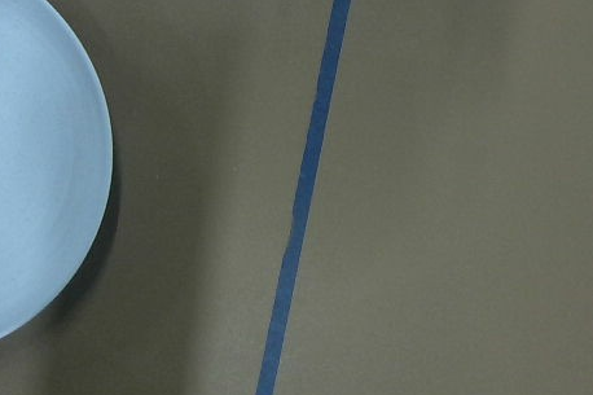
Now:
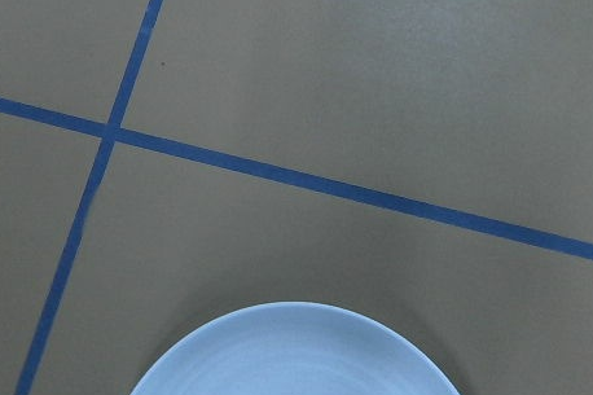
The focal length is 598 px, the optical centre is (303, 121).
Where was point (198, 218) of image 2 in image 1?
out of view
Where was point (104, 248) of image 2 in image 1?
out of view
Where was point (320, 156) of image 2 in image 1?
out of view
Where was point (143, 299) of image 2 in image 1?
out of view
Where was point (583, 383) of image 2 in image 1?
[223, 23]
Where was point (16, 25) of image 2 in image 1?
out of view
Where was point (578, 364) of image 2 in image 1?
[218, 4]
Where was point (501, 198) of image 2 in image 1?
out of view
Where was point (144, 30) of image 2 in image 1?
out of view
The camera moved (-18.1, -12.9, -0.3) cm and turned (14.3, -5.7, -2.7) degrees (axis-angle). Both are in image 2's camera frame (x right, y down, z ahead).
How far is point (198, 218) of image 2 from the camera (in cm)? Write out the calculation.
In image 1: out of view, so can't triangulate
Depth by eye ≈ 40.6 cm
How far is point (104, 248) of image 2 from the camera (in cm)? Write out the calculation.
In image 1: out of view, so can't triangulate
Depth by eye ≈ 40.7 cm
